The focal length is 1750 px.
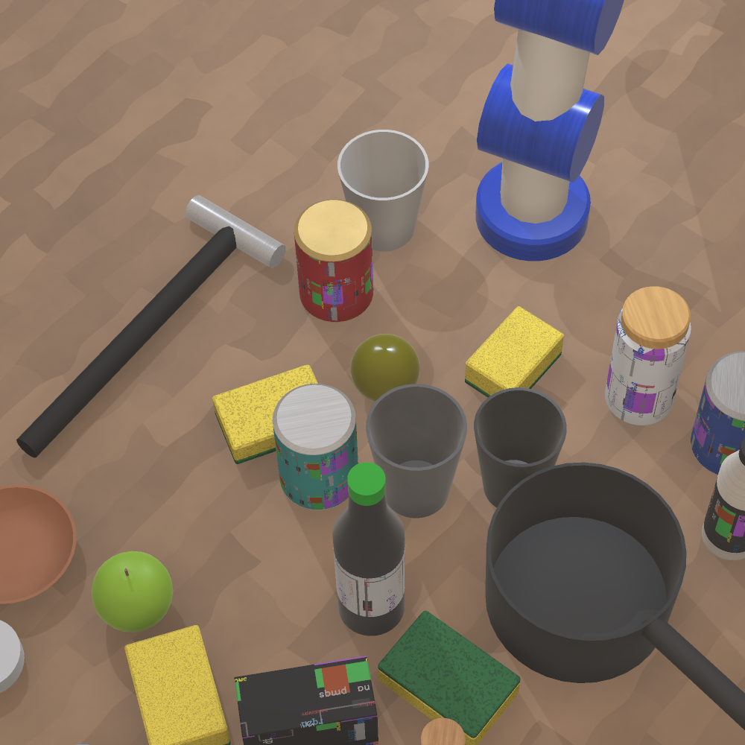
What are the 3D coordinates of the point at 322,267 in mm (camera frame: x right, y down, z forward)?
(-48, -100, 1661)

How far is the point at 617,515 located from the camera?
5.222 ft

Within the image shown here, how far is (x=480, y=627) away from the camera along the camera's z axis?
1560 mm

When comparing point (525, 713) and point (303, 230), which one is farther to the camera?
point (303, 230)

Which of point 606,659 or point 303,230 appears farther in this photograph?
point 303,230

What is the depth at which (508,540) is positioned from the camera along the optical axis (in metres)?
1.595

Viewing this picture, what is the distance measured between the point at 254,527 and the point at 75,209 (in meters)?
0.423

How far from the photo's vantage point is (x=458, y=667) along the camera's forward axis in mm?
1506

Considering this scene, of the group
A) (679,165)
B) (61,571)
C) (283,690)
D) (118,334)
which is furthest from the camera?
(679,165)

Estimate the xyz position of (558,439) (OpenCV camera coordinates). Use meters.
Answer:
(0.166, 0.060, 1.567)

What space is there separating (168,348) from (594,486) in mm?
449

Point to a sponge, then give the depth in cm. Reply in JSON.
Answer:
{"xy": [514, 354], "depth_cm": 167.5}

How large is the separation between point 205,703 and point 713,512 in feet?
1.558

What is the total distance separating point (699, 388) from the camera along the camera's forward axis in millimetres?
1693

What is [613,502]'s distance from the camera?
1.578 meters

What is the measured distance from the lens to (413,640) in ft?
4.990

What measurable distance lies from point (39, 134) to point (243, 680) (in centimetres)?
70.5

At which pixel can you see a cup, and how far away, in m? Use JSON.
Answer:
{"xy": [416, 442], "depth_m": 1.629}

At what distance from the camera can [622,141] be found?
186.2 cm
